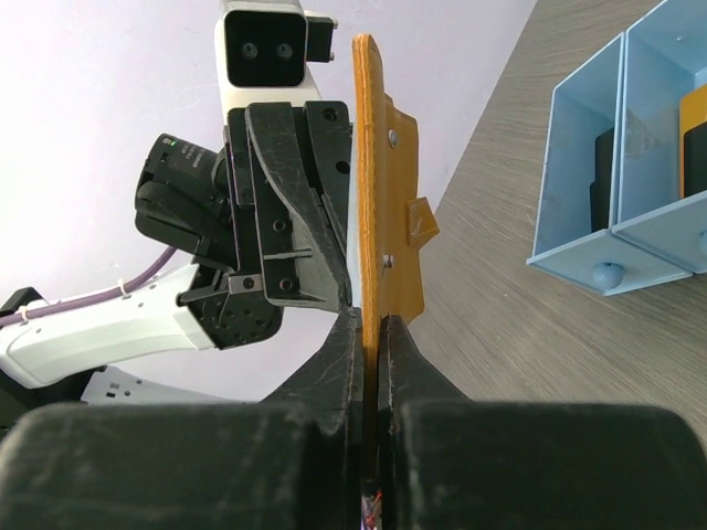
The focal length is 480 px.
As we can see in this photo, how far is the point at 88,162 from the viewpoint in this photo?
0.702 m

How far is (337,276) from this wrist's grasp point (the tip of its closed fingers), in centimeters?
4.0

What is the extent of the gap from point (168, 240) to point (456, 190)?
44.4cm

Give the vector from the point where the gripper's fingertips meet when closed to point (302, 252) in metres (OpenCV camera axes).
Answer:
(-0.030, -0.023, 0.072)

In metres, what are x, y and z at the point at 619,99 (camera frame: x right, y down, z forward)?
(0.178, -0.111, 0.307)

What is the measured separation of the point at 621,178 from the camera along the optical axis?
284 millimetres

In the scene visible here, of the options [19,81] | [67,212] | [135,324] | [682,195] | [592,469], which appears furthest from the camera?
[67,212]

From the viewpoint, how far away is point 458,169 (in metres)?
0.699

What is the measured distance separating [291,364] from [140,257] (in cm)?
30.5

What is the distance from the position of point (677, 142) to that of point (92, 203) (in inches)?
28.65

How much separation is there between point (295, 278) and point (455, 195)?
486mm

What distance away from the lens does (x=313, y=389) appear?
0.085m

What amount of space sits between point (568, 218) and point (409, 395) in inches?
12.73

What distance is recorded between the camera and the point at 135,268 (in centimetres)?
75.8

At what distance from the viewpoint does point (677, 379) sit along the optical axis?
0.917 feet

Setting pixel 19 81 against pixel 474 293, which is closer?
pixel 474 293

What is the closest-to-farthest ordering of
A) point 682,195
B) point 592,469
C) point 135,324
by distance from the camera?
point 592,469 < point 682,195 < point 135,324

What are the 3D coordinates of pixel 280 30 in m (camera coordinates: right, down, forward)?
(-0.037, -0.121, 0.248)

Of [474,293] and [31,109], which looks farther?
[31,109]

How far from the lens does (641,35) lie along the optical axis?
0.325 metres

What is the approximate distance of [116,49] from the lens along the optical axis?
0.661 meters

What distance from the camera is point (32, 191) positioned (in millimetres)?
703

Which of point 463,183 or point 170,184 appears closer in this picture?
point 170,184

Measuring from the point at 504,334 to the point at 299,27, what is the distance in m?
0.333

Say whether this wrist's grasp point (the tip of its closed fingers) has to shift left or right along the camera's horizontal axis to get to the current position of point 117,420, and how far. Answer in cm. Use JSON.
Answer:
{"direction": "left", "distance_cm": 2.4}

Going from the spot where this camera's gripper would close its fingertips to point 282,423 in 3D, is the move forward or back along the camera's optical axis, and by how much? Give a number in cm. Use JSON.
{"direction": "back", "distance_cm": 11.5}

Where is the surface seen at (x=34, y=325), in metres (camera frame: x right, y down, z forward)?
(-0.263, 0.050, 0.410)
